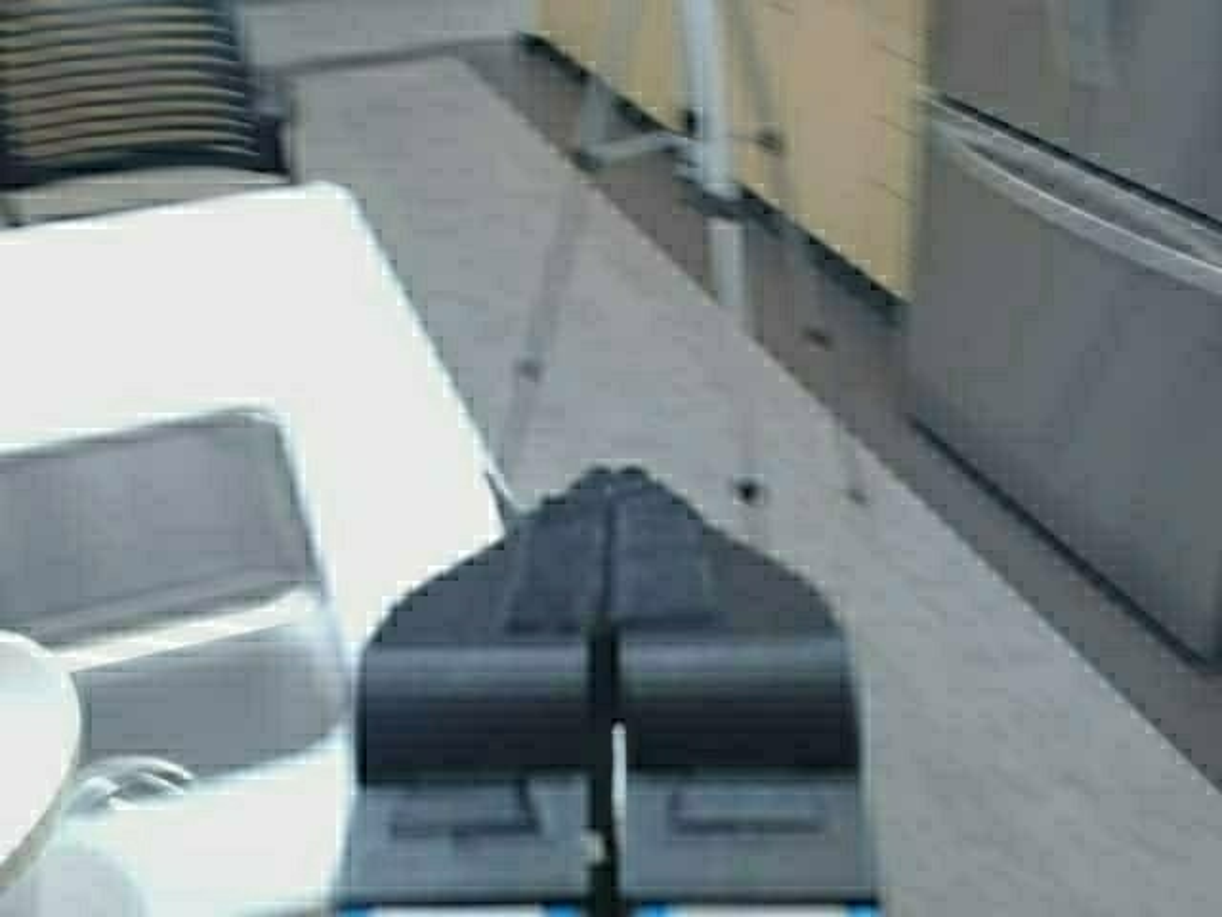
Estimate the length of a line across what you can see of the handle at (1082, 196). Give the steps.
Real size ≈ 8.3 cm
Endpoints: (1067, 229), (1092, 178)
Size in pixels = √((1092 − 1067)² + (229 − 178)²) = 57 px
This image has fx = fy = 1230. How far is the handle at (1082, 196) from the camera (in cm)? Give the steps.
Distance from the camera = focal length × real size ÷ size in pixels = 1230 × 8.3 ÷ 57 = 179.1 cm
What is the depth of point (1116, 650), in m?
1.889
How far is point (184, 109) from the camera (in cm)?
186.3
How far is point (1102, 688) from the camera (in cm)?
181.0
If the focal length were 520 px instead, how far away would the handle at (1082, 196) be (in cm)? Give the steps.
Distance from the camera = focal length × real size ÷ size in pixels = 520 × 8.3 ÷ 57 = 75.7 cm
